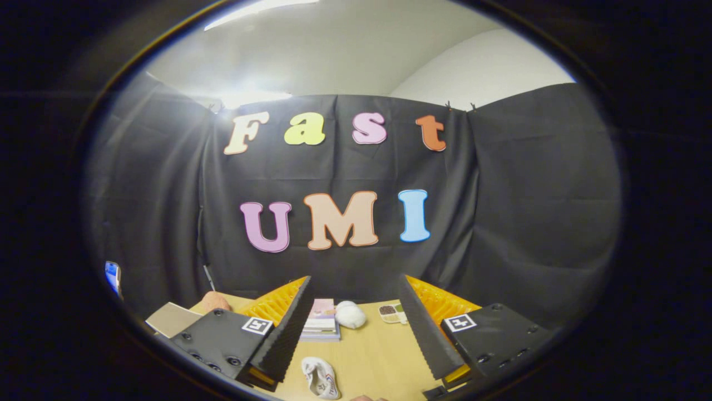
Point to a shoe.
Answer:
[321, 377]

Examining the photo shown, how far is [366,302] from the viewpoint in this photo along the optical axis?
930 millimetres

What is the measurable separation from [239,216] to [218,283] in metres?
0.542

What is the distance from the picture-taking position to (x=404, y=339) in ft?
1.651

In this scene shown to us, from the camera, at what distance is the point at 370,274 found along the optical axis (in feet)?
3.106

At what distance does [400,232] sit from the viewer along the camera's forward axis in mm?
988

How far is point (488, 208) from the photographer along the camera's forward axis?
0.933 metres

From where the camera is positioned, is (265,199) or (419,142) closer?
(265,199)

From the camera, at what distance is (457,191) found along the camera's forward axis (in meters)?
1.008

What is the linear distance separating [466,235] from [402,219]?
474 mm

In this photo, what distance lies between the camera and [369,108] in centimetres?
101.0

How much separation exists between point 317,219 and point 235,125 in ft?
3.023

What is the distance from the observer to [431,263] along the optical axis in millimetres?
988

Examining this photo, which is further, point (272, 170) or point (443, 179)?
point (443, 179)

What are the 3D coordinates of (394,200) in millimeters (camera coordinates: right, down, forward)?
(187, -47, 996)

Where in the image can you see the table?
(384, 351)

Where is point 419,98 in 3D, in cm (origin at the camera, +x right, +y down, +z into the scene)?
(68.4, -145.2, 167.9)

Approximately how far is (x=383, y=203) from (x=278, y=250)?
65.3 centimetres
